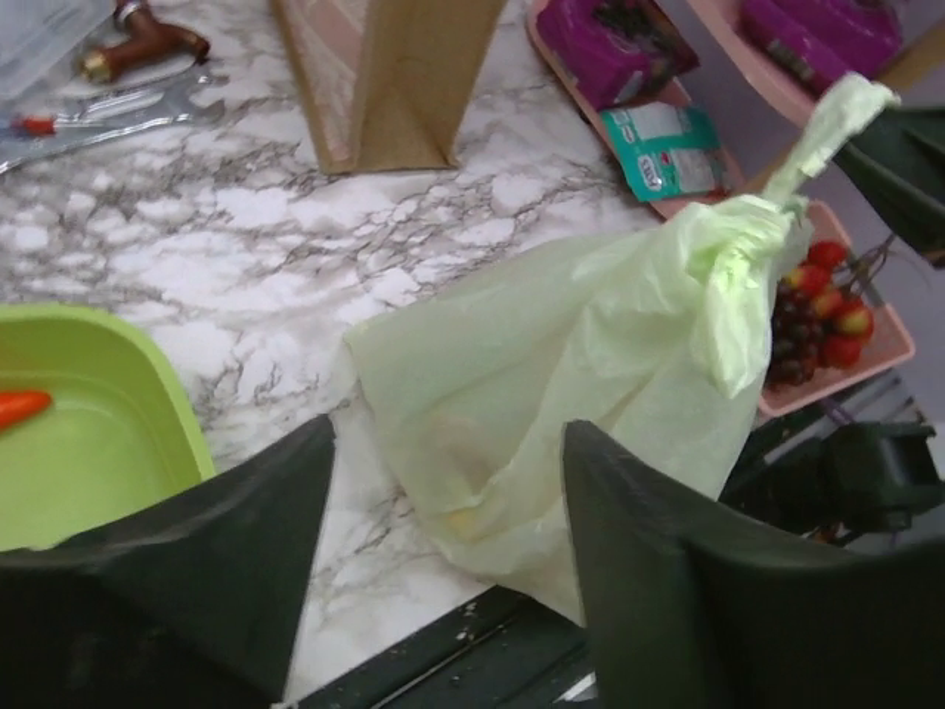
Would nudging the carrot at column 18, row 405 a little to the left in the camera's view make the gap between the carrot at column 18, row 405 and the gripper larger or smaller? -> Larger.
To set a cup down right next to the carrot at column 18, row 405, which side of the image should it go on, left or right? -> Left.
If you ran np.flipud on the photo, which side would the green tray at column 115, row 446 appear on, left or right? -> Left.
